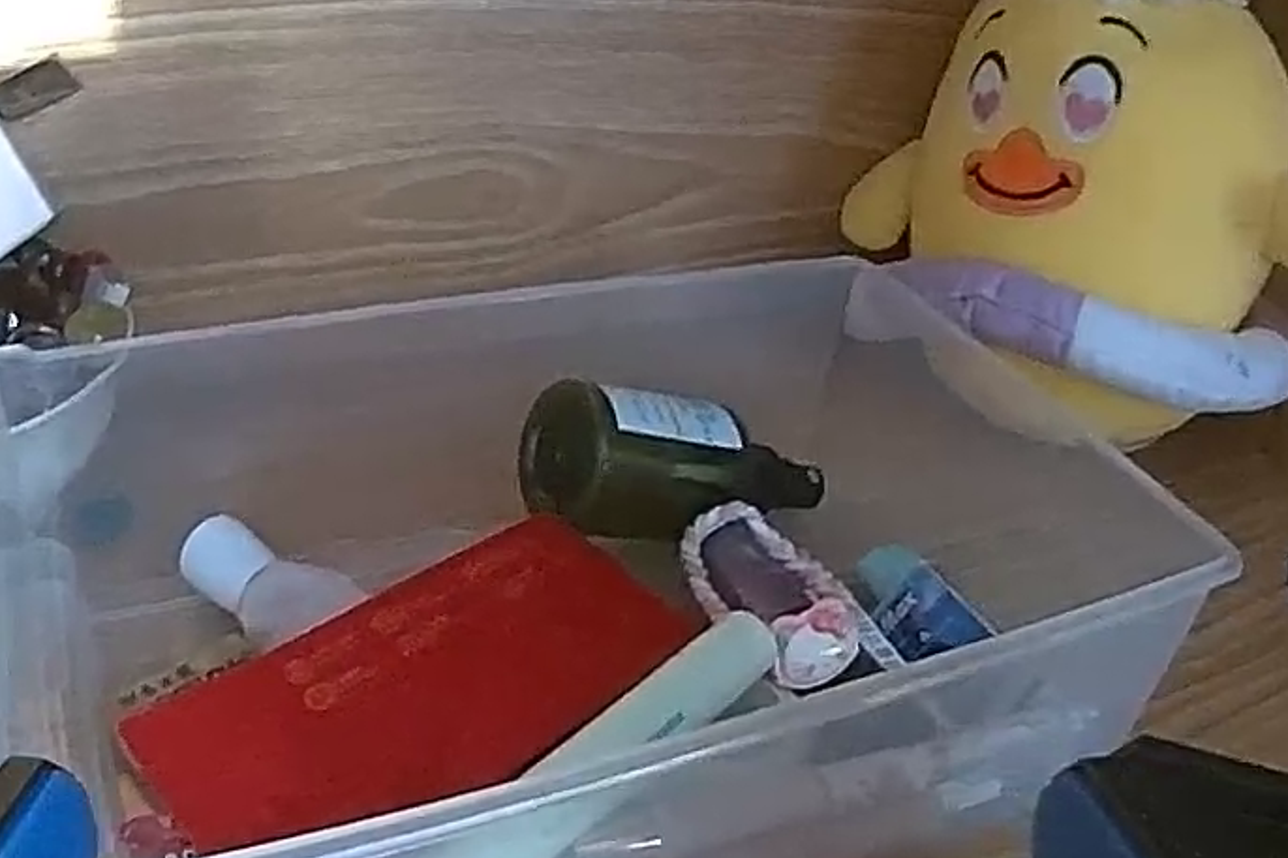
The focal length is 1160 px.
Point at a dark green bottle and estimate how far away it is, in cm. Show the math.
Location: (644, 459)
Opposite edges: (661, 543), (682, 397)
Apparent size = √((682 - 661)² + (543 - 397)²) = 148 px
Real size ≈ 4.0 cm
Depth = focal length · real size / apparent size = 1160 · 4.0 / 148 = 31.4 cm
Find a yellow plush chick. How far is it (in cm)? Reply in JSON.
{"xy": [1110, 190], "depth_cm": 33.2}
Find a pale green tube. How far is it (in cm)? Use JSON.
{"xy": [556, 825], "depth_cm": 16.9}
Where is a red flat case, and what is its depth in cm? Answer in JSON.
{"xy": [397, 714], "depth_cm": 23.2}
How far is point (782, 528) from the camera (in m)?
0.344
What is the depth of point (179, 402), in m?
0.277
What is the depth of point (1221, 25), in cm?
32.3
